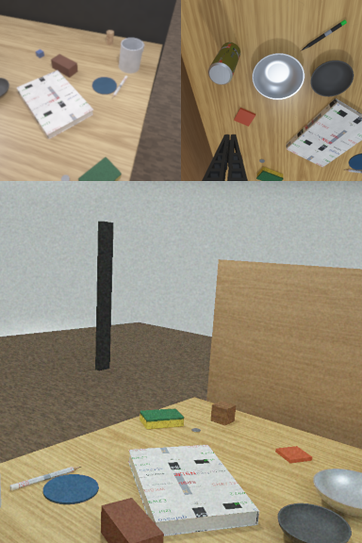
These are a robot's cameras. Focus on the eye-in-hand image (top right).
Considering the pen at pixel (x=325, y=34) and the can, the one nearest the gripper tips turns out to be the can.
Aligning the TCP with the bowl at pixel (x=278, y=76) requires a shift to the right.
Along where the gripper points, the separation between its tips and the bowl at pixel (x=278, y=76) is 14.6 inches.
